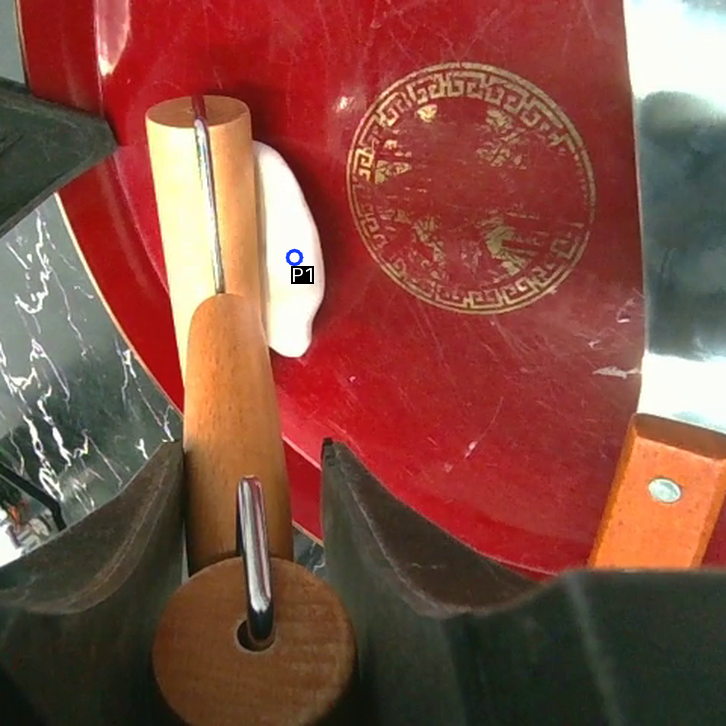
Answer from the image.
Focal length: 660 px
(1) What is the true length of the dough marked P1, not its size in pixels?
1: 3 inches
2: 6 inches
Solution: 1
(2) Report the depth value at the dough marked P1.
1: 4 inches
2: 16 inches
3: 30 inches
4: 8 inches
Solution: 4
